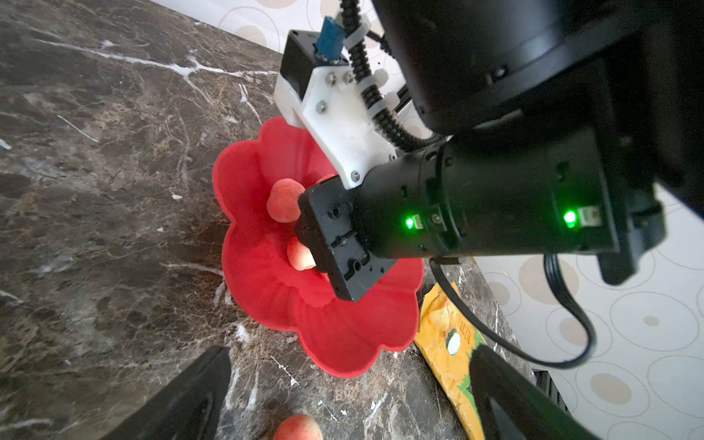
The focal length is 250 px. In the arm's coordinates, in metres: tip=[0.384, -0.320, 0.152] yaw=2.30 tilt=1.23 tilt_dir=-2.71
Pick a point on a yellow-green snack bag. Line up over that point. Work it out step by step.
Yellow-green snack bag: at (450, 343)
Going straight down, the gripper lands at: (230, 388)
Error right in the picture ≈ 0.270 m
Error up in the picture ≈ 0.061 m
Picture right, in the arm's axes = (cos(yaw), sin(yaw)) = (cos(2.30), sin(2.30)) = (-0.666, 0.746)
Picture up, in the arm's axes = (-sin(yaw), cos(yaw)) = (-0.746, -0.666)
Move = error right * picture right + error up * picture up = 0.270 * (-0.666, 0.746) + 0.061 * (-0.746, -0.666) = (-0.225, 0.161) m
New position = tip + move = (0.384, -0.320) + (-0.225, 0.161) = (0.159, -0.159) m
Distance to move = sqrt((-0.225)^2 + 0.161^2) = 0.277 m
Lined up before the move (within 0.02 m)? 0.277 >= 0.02, so no
